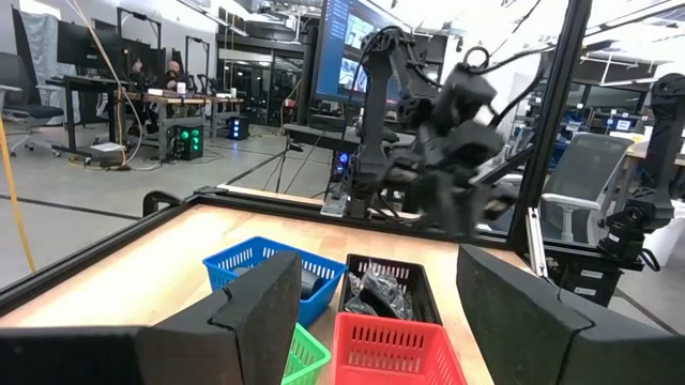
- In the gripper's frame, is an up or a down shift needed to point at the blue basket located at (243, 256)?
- down
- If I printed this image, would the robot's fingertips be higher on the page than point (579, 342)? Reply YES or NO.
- YES
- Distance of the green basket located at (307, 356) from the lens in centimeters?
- 31.2 cm
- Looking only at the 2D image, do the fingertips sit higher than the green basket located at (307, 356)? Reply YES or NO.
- YES
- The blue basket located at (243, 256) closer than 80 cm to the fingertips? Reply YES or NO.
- YES
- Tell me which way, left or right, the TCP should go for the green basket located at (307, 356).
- left
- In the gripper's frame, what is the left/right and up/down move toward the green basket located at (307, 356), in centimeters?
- left: 4.5 cm and down: 18.8 cm
